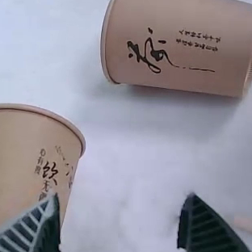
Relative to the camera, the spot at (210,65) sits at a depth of 22.4 cm.
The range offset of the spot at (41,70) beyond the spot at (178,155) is 11.1 cm.
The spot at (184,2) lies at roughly 22.6 cm from the camera.
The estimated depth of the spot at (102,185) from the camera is 23.3 cm.
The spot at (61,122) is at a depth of 18.3 cm.
